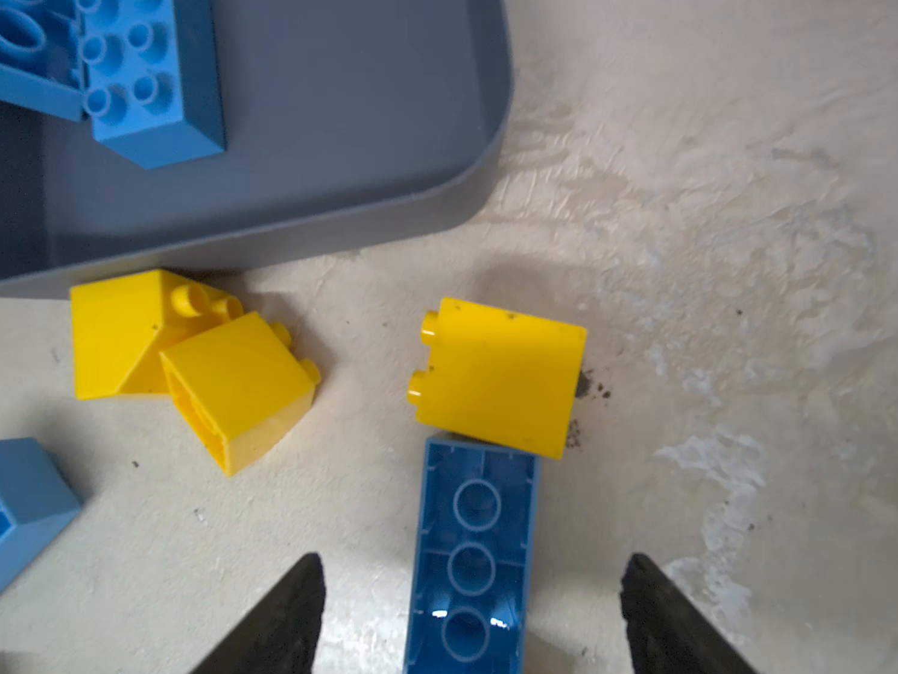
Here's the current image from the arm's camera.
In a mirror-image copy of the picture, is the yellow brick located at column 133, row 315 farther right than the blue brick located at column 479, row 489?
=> yes
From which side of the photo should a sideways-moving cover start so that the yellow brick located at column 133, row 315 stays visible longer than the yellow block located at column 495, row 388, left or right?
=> right
